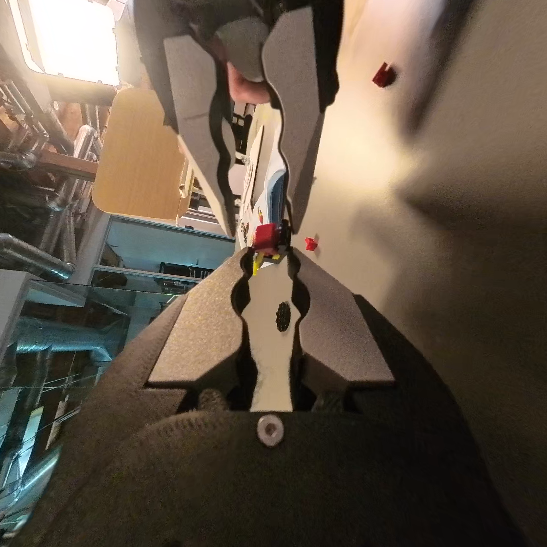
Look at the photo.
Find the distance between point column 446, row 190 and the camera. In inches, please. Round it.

4

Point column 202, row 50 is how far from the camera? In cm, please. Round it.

11

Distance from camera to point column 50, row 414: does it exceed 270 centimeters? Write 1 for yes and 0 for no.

1

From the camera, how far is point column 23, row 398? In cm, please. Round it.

313

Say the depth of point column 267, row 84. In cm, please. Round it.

12

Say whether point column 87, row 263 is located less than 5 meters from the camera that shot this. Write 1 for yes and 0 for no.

1

